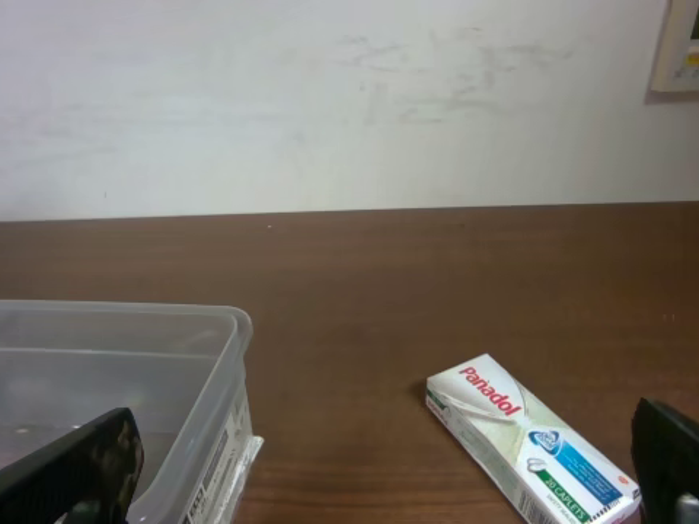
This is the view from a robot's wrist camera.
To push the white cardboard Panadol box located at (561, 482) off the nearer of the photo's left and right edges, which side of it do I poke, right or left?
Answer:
Left.
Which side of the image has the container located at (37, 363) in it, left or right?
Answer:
Left.
